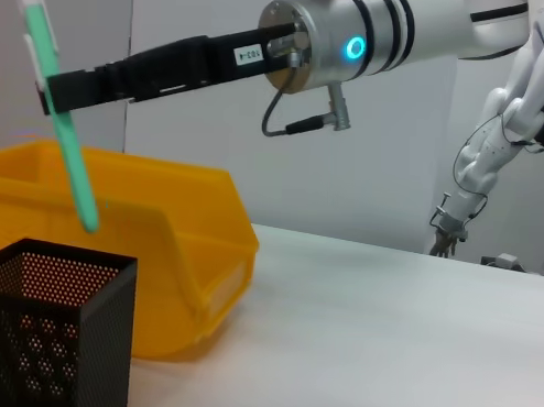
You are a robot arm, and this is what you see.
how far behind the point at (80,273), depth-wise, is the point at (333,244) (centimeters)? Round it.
42 cm.
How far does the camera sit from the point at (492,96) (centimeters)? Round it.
219 cm.
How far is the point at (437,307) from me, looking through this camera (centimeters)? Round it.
65 cm.
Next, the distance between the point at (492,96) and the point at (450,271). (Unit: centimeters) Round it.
157 cm.
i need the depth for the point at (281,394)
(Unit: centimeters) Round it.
47 cm.
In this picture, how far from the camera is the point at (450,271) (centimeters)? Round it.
76 cm.
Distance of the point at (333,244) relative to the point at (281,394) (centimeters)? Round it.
35 cm.
